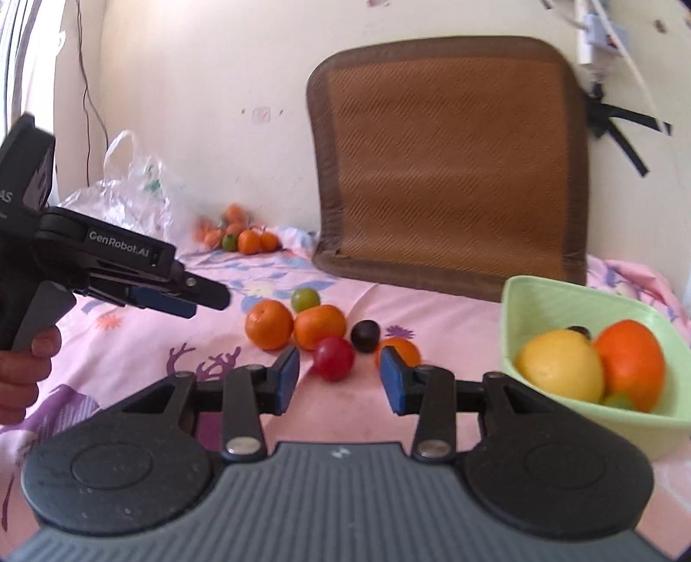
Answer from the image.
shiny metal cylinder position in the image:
Not visible
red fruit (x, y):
(333, 358)
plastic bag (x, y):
(125, 194)
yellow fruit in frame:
Yes
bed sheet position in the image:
(345, 415)
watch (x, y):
Not visible
